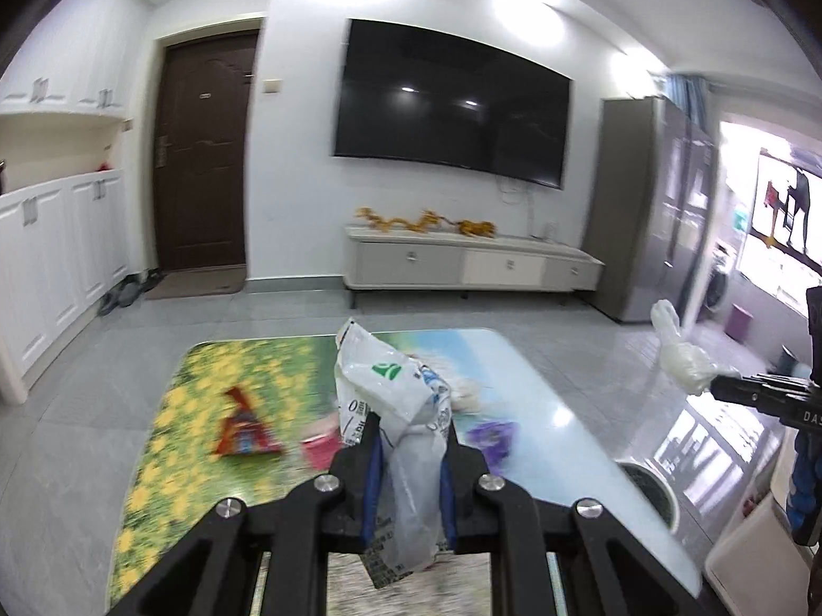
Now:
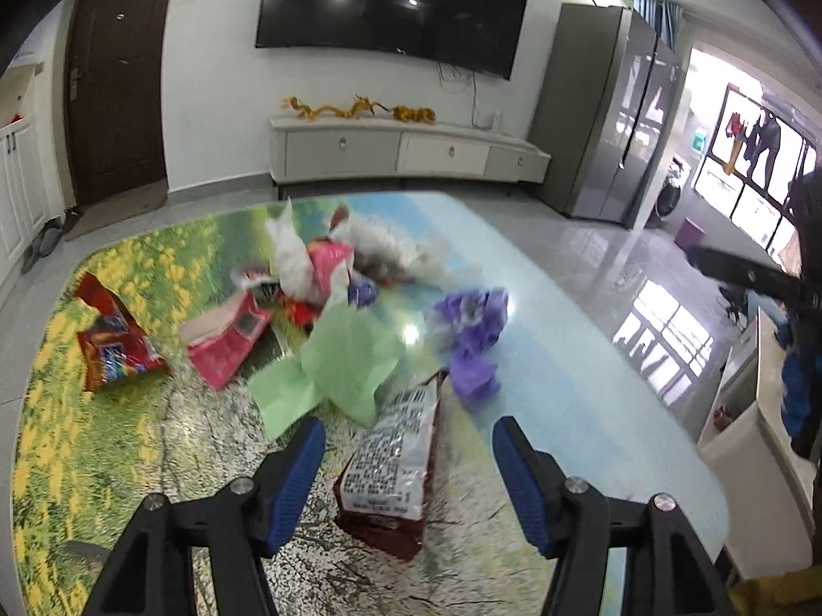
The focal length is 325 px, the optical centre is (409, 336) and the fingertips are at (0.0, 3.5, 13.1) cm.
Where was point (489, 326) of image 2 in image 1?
[505, 447]
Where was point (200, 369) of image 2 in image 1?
[309, 456]
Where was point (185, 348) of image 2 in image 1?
[298, 442]
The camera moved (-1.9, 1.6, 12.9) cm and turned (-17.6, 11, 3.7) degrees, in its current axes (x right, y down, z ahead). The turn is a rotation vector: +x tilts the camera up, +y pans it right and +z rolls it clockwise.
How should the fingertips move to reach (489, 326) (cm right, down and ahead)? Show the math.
Match in image 1: (505, 447)
Lens distortion: too large to triangulate
Estimated depth ~ 22.5 cm
Right of the camera ~ 5.7 cm
Down from the camera ~ -0.7 cm
Offset = (right, down, depth) - fingertips = (5.7, -0.7, 22.5) - (0.0, 3.5, 13.1) = (5.7, -4.2, 9.4) cm
Between the fingers? no
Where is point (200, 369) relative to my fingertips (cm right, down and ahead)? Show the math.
Match in image 1: (309, 456)
Lens distortion: too large to triangulate
Estimated depth ~ 17.8 cm
Right of the camera ~ -13.5 cm
Down from the camera ~ 2.1 cm
Offset = (right, down, depth) - fingertips = (-13.5, 2.1, 17.8) - (0.0, 3.5, 13.1) = (-13.5, -1.4, 4.7) cm
Between the fingers? no
